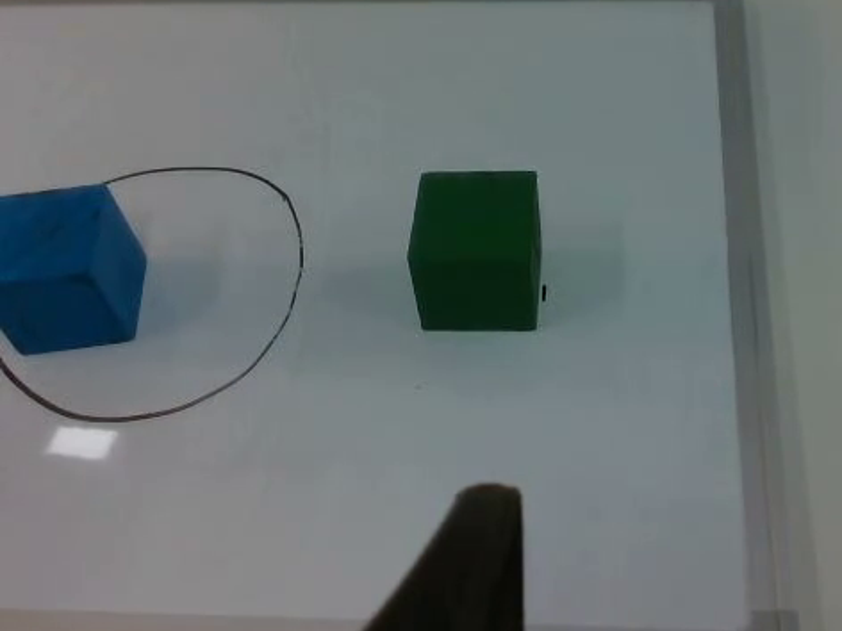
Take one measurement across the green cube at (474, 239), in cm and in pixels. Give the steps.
Real span: about 6.7 cm
Endpoints: (474, 172), (474, 330)
Span in the image = 330 - 172 = 158 px
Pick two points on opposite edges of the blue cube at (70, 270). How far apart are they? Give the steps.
Real span: about 6.7 cm
Endpoints: (60, 189), (80, 348)
Span in the image = sqrt((80 - 60)^2 + (348 - 189)^2) = 160 px
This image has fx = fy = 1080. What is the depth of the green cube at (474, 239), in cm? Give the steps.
Distance from the camera = focal length * real span / span in the image = 1080 * 6.7 / 158 = 45.8 cm
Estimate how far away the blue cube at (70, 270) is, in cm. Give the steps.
Distance from the camera = focal length * real span / span in the image = 1080 * 6.7 / 160 = 45.2 cm
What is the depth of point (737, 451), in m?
0.417
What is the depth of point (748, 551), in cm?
39.1
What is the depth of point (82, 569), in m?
0.403
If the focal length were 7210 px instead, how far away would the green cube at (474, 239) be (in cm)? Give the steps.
Distance from the camera = focal length * real span / span in the image = 7210 * 6.7 / 158 = 305.7 cm
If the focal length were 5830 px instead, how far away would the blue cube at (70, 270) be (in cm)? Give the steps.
Distance from the camera = focal length * real span / span in the image = 5830 * 6.7 / 160 = 244.1 cm
